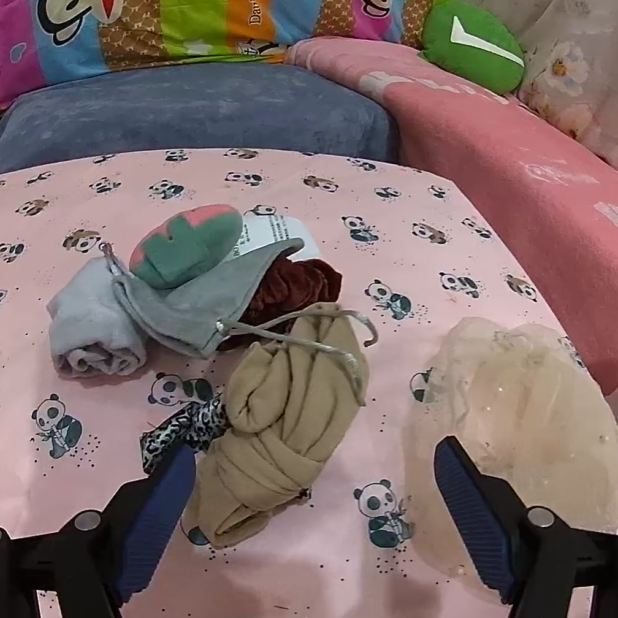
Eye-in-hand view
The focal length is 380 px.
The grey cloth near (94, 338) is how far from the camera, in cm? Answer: 16.3 cm, roughly.
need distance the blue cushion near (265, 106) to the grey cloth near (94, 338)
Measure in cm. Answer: They're about 53.7 cm apart.
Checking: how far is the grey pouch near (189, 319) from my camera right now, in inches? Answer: The depth is 6.5 in.
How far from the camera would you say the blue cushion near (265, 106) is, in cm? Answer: Depth: 53.6 cm.
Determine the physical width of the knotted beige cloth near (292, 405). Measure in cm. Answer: It's about 4.0 cm across.
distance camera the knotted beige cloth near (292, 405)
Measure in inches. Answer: Roughly 5.6 in from the viewpoint.
